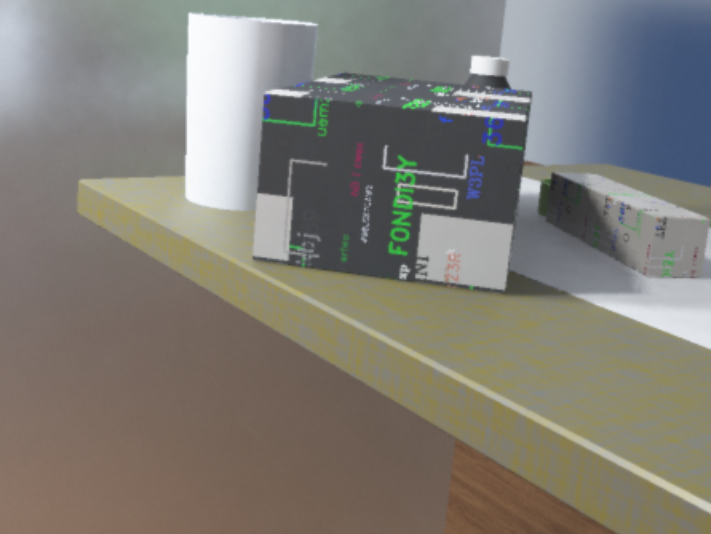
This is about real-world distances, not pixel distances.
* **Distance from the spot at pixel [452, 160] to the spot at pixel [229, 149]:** 8.5 in
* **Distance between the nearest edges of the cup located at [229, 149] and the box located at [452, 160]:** 0.5 in
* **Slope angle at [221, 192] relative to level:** 87°
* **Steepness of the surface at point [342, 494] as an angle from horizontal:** 90°
